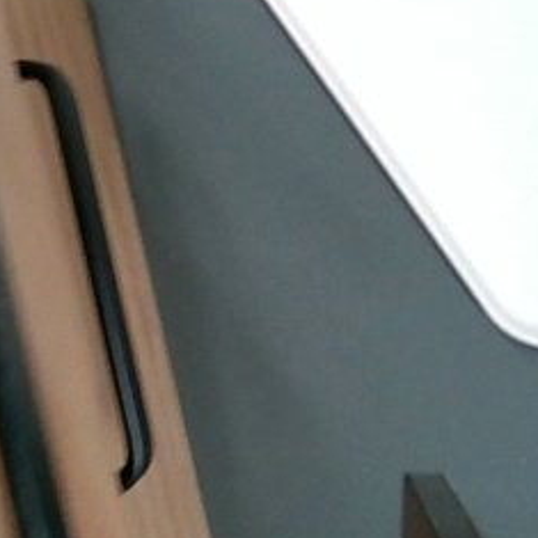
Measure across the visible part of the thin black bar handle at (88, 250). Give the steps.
Physical size ≈ 16.8 cm
Edges: (42, 62), (144, 473)
Size in pixels = √((144 - 42)² + (473 - 62)²) = 423 px
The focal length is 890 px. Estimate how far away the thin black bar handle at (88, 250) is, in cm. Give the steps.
Depth = focal length · physical size / size in pixels = 890 · 16.8 / 423 = 35.3 cm
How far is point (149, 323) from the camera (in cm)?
44.9
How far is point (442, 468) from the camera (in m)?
0.43
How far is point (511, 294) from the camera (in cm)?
41.0
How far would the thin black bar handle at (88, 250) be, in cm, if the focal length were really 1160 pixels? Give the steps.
Depth = focal length · physical size / size in pixels = 1160 · 16.8 / 423 = 46.1 cm
